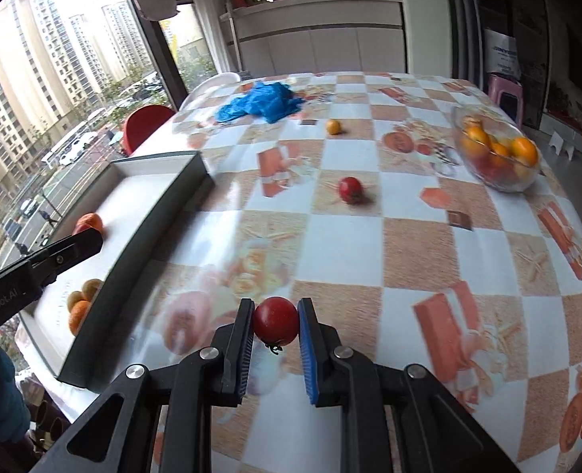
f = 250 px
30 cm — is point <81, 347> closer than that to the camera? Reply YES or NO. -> YES
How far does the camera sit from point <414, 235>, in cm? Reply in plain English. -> It's about 18.1 cm away.
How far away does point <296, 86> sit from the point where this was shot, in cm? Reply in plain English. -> It's about 46.8 cm away.
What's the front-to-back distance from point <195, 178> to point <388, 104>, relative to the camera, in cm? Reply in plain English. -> 8.1 cm farther.
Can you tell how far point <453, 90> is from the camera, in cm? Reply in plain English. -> Looks like 37.9 cm.
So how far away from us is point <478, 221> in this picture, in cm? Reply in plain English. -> Roughly 17.7 cm from the viewpoint.
